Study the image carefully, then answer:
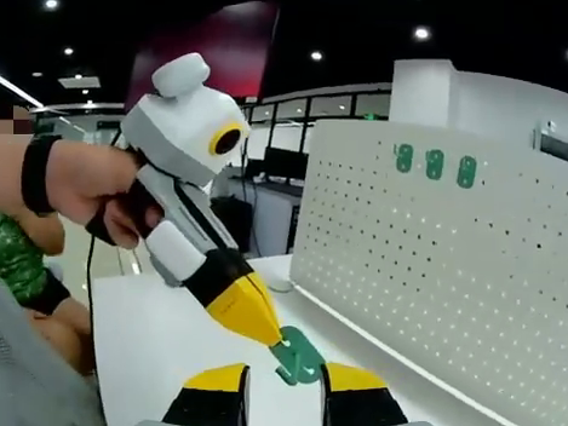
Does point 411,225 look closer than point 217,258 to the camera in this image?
No

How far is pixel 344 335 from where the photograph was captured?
0.406m

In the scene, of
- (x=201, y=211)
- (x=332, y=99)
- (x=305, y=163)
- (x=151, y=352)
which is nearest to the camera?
(x=201, y=211)

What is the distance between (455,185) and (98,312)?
0.601m

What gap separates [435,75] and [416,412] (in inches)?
116.20

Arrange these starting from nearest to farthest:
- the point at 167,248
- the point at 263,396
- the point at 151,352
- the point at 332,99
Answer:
the point at 167,248
the point at 263,396
the point at 151,352
the point at 332,99

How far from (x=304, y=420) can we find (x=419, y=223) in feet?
1.020

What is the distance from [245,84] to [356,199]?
1.384 feet

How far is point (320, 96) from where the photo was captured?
4.400 meters

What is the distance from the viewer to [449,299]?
0.295 metres

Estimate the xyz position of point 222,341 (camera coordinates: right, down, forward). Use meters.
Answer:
(-0.095, 0.194, 0.347)

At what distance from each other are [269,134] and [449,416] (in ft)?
18.506

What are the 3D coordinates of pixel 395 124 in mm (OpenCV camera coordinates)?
(177, -148, 369)

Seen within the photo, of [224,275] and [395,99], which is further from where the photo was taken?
[395,99]

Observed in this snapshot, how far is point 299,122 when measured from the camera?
15.947 ft

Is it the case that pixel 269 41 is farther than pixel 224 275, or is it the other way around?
pixel 269 41

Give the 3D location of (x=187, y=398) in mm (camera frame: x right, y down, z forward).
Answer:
(-33, 60, 63)

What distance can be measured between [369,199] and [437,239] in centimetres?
13.5

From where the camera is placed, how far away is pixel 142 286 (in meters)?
0.454

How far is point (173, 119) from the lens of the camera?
13.7 cm

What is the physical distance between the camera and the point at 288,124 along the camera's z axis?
5106mm

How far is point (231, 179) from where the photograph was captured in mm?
3076

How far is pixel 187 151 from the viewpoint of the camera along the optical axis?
0.145 m
